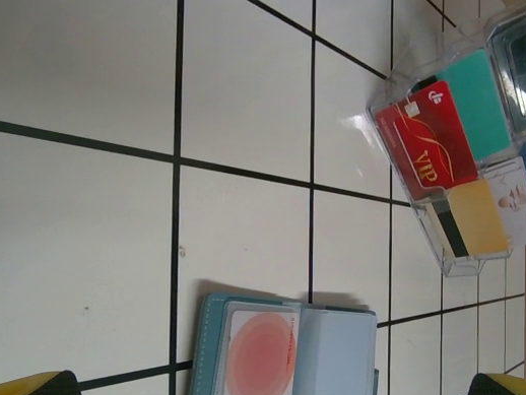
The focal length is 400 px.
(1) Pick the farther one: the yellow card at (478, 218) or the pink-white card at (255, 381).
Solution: yellow card
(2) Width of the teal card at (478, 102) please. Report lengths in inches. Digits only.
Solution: 1.2
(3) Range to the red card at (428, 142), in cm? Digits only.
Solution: 31.4
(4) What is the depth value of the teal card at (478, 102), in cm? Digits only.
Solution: 30.1
